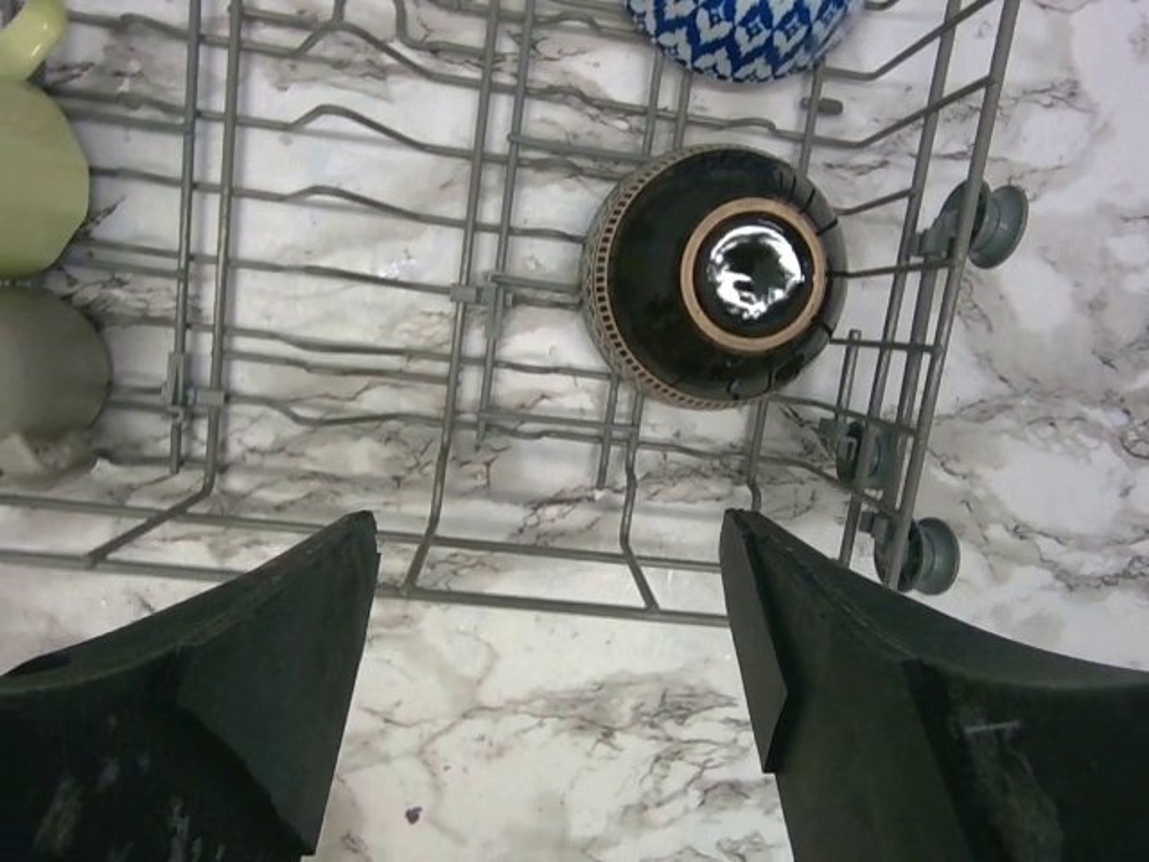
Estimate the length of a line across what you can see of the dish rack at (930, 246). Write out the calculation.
Physical span ≈ 33.8 cm
Edge pixels: (94, 312), (954, 312)
Span in pixels = 954 − 94 = 860 px
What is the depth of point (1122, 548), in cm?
36.4
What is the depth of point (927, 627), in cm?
8.4
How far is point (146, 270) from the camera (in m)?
0.294
